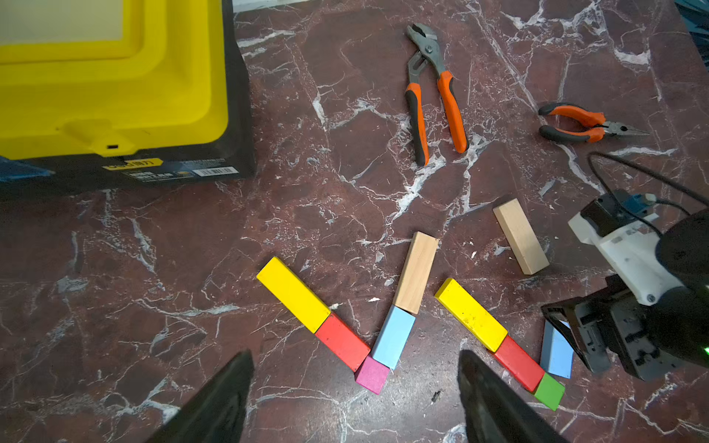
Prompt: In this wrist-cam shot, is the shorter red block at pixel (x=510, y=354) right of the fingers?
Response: Yes

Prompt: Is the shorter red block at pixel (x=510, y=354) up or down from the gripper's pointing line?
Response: Down

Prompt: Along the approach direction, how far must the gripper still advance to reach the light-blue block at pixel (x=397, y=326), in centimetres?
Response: 14.5 centimetres

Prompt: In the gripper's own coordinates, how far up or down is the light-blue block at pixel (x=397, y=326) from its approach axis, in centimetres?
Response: Down by 14.7 centimetres

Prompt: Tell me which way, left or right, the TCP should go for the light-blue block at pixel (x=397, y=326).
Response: Right

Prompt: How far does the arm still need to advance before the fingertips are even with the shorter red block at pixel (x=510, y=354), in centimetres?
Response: 13.6 centimetres

